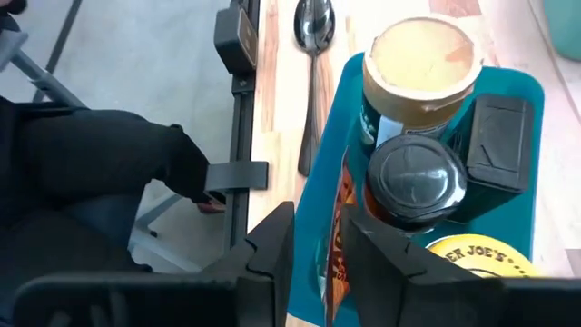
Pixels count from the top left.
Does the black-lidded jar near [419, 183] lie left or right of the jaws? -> right
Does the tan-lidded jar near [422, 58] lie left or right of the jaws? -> right
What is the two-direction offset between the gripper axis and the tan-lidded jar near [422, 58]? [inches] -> right 2.3 / up 2.1
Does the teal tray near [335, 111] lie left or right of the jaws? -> right
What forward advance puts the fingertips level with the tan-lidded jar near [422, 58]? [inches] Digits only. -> 2.7
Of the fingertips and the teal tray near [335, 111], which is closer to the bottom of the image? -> the fingertips
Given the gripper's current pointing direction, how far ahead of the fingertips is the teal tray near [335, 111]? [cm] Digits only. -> 10.9
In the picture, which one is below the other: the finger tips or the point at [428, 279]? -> the point at [428, 279]
